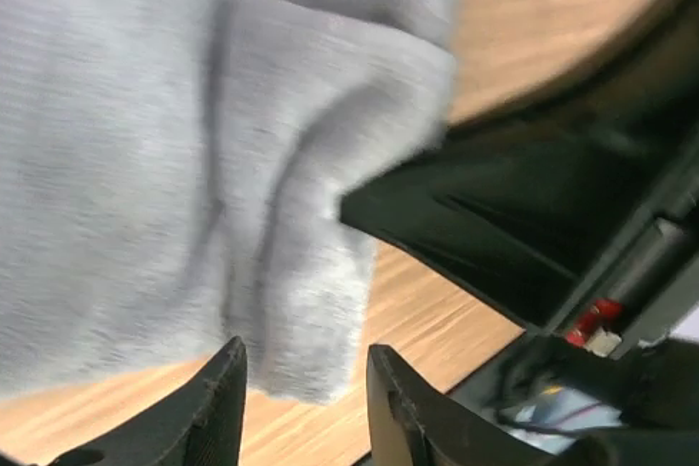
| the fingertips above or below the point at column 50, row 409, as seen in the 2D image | above |
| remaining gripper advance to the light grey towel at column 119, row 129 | 4.6 centimeters |
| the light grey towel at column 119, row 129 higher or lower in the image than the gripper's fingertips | higher |
